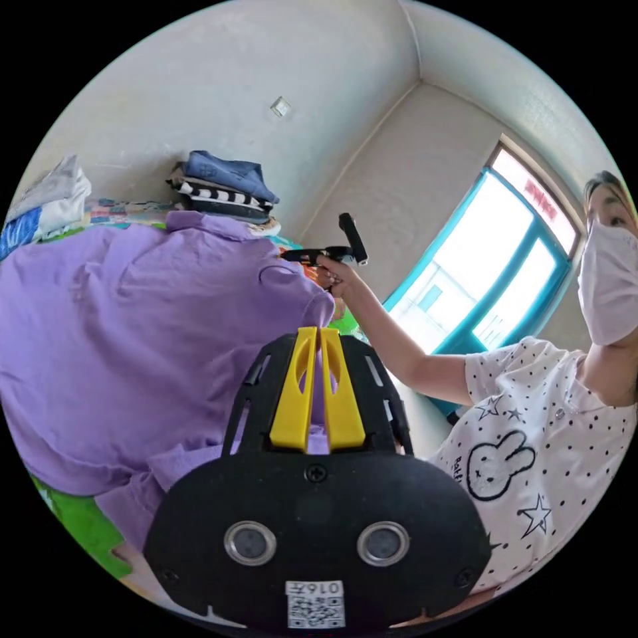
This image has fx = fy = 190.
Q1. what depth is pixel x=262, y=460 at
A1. Approximately 4.8 centimeters.

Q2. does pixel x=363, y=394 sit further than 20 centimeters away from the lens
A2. Nope.

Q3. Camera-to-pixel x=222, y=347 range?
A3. Approximately 28.2 centimeters.

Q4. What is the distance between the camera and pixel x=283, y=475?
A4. Approximately 4.4 centimeters.

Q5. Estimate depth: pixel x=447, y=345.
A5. Approximately 177.2 centimeters.

